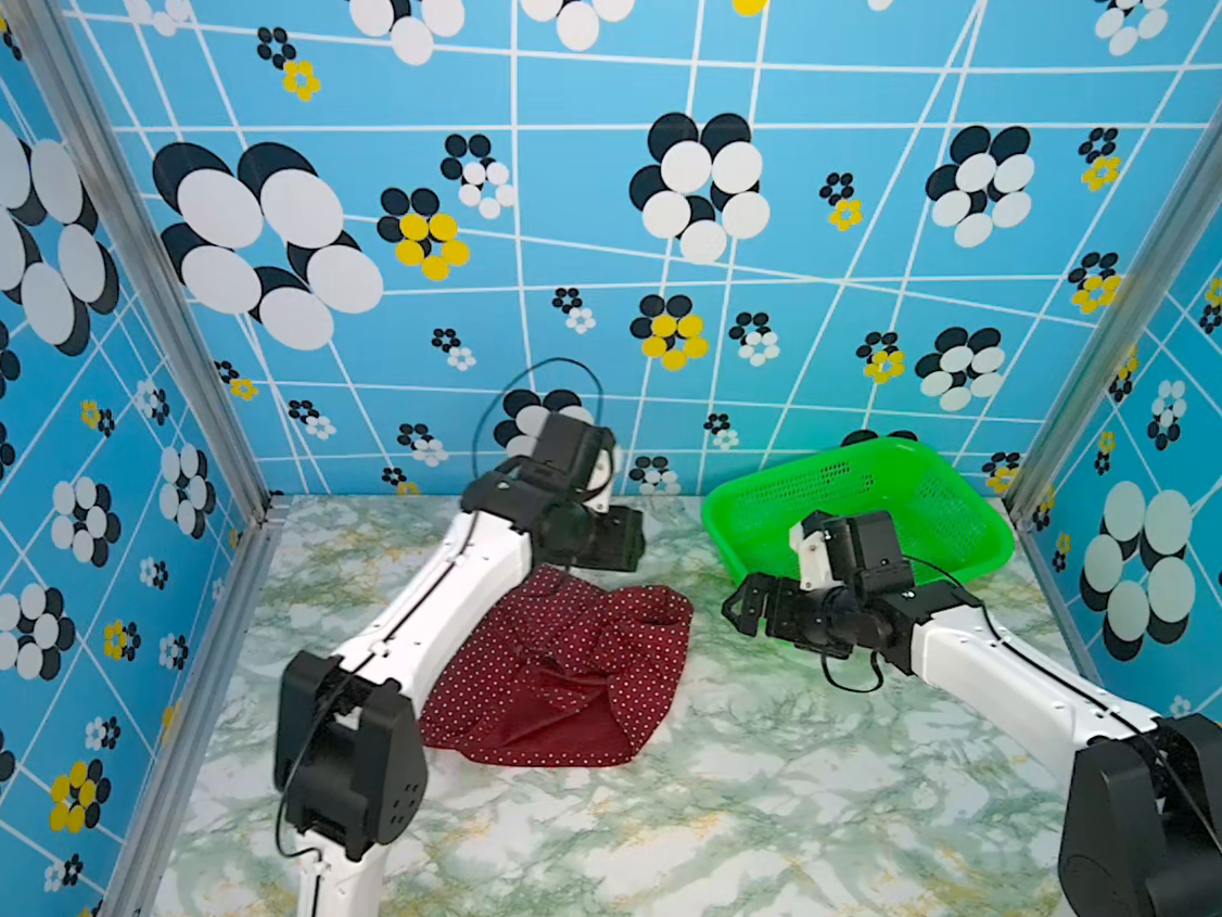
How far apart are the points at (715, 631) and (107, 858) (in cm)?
78.9
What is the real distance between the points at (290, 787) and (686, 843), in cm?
49.4
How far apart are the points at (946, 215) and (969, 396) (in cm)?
28.5
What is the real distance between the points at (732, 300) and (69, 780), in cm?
93.7
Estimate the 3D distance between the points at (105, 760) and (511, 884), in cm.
47.9
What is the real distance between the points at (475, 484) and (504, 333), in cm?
45.2
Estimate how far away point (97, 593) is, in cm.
90.6
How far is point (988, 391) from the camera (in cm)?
111.9
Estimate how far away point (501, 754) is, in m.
0.962
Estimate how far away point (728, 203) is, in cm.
92.4
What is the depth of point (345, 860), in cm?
56.5
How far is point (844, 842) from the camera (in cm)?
89.9
